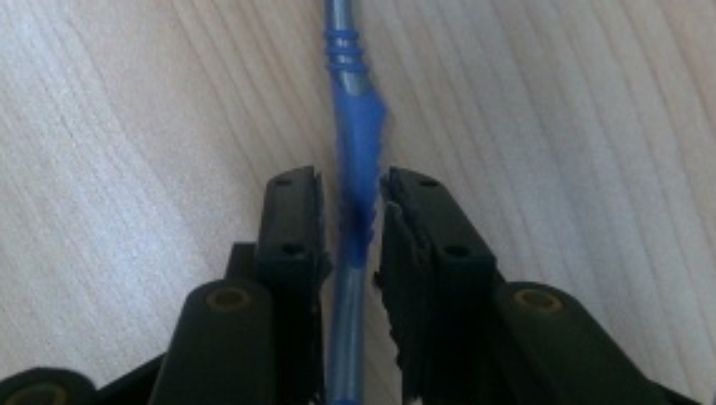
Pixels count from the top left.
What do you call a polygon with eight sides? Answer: An octagon.
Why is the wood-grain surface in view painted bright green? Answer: It isn't green; the surface is a pale beige wood tone.
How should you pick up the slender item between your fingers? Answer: Close gently around its middle.
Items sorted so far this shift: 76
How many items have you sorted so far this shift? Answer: I have sorted 76 items so far this shift.
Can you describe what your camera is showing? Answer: A slim handle with a blue grip and greyish, see-through parts lies on a pale wood-grain surface between my two dark gripper fingers.
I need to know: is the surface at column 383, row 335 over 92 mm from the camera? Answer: Yes.
